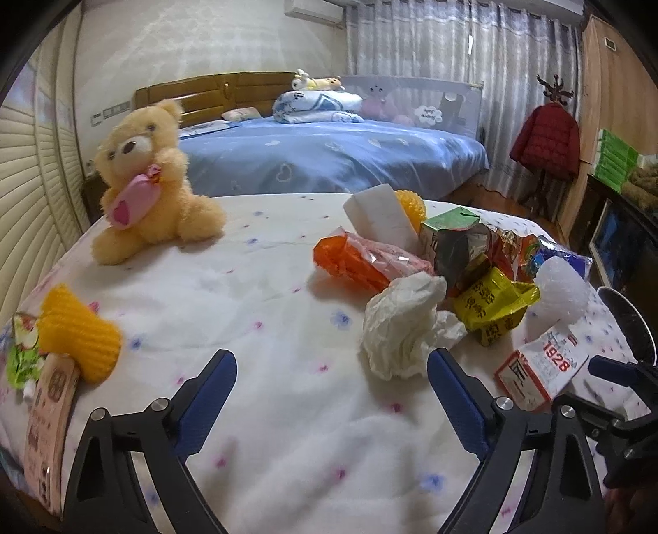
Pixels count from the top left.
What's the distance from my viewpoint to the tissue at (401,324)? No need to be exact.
14 cm
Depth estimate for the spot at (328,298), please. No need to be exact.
22 cm
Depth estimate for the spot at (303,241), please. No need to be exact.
29 cm
